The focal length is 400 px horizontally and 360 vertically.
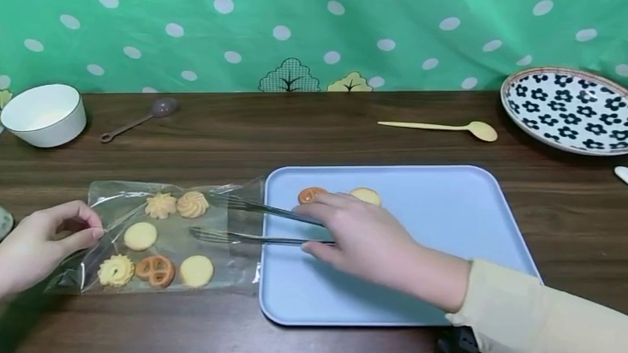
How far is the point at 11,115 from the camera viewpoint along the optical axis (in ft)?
1.78

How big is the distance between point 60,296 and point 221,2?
0.45 meters

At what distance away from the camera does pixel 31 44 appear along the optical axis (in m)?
0.57

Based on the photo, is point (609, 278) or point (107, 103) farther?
point (107, 103)

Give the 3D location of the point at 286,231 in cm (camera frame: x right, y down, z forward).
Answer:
(-3.4, 7.3, 50.4)

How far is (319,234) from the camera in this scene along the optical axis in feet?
1.65

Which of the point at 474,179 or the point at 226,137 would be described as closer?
the point at 474,179

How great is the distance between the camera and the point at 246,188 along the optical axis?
530 millimetres

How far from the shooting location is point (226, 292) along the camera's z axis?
0.47 m

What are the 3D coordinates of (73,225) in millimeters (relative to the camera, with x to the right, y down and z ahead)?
(-289, 66, 473)

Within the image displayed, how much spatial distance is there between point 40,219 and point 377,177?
1.327ft

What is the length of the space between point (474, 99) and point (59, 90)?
66.7 centimetres

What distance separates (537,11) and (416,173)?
316 mm

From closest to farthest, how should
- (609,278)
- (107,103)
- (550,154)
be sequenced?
(609,278) → (550,154) → (107,103)

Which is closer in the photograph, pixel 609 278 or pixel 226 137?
pixel 609 278

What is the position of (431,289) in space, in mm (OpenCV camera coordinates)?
(98, 105, 363)

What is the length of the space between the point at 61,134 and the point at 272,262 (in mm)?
384

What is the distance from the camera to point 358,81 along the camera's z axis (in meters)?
0.66

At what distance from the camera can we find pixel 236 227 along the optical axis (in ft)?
1.66

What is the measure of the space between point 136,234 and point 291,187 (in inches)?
8.18

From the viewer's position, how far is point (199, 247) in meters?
0.50

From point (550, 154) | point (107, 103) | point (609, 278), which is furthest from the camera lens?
point (107, 103)

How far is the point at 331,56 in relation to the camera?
0.61 m
